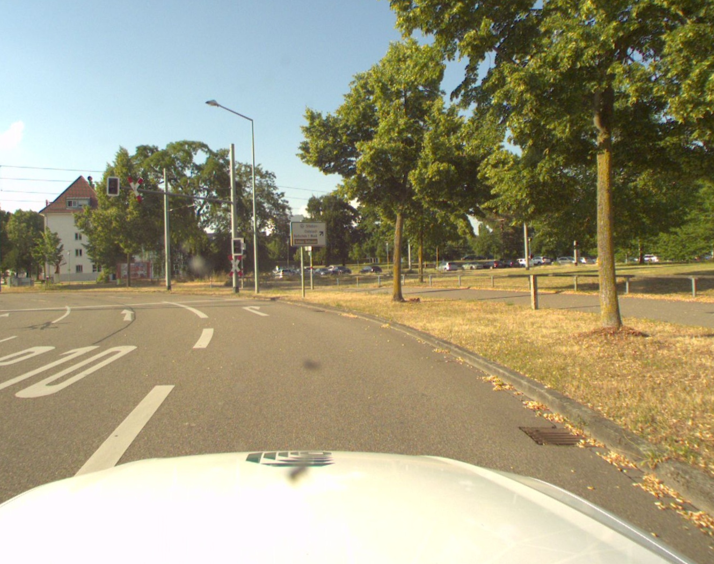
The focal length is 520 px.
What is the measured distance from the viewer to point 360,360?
8220 mm

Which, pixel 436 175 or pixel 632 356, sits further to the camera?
pixel 436 175

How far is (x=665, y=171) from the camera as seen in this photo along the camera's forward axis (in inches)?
382

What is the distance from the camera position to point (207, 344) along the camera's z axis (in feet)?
32.8

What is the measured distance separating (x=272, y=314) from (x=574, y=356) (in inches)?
402

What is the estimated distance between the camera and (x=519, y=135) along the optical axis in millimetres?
10309

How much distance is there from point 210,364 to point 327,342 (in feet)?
9.01

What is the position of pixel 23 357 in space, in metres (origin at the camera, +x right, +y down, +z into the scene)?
(-5.89, 1.33, 8.49)

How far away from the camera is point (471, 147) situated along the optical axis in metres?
9.59

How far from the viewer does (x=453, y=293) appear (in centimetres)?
2280

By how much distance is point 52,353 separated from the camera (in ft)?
29.4

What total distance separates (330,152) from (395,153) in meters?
2.45

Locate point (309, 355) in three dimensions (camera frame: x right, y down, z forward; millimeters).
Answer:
(-851, 1204, 8719)

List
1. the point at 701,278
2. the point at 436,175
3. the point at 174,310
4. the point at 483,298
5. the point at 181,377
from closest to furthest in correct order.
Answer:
the point at 181,377, the point at 436,175, the point at 174,310, the point at 483,298, the point at 701,278

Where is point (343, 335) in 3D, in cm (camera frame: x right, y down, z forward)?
(-37, 110, 1118)

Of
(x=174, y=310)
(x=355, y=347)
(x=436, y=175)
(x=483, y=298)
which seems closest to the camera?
(x=355, y=347)

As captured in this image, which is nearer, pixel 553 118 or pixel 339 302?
pixel 553 118

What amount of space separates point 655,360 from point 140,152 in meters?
46.2

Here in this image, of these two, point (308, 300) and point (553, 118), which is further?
point (308, 300)

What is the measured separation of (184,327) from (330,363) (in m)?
6.38

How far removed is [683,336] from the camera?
30.9ft

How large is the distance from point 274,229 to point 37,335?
46949 millimetres

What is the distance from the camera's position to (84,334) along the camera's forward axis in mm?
11605
